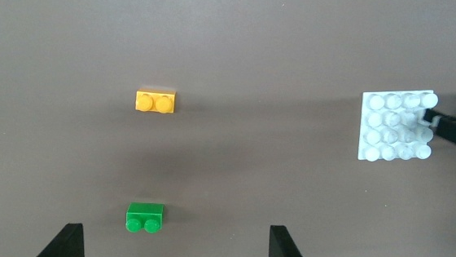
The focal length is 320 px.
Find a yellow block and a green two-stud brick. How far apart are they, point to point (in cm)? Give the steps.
Yellow block: at (149, 100), depth ≈ 50.9 cm
Green two-stud brick: at (143, 215), depth ≈ 55.9 cm
Gap in the image plane ≈ 20.3 cm
Depth gap = 55.9 - 50.9 = 5.0 cm
Straight-line distance = √(gap in the image plane² + depth gap²) = √(20.3² + 5.0²) = 20.9 cm
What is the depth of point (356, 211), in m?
0.612
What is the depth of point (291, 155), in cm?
58.2
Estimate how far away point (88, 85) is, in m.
0.544
